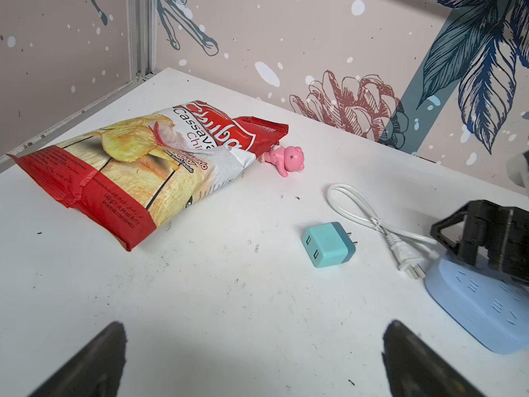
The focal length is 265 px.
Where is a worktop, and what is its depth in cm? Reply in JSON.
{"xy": [204, 340], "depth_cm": 21.7}
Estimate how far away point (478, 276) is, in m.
0.297
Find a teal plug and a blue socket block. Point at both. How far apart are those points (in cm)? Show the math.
Teal plug: pixel (327, 244), depth: about 29.1 cm
Blue socket block: pixel (481, 307), depth: about 27.0 cm
Difference across the image: about 16.0 cm
Depth difference = 29.1 - 27.0 = 2.1 cm
Straight-line distance = sqrt(difference across the image^2 + depth difference^2) = sqrt(16.0^2 + 2.1^2) = 16.1 cm
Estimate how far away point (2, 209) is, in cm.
25.5
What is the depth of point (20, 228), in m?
0.246
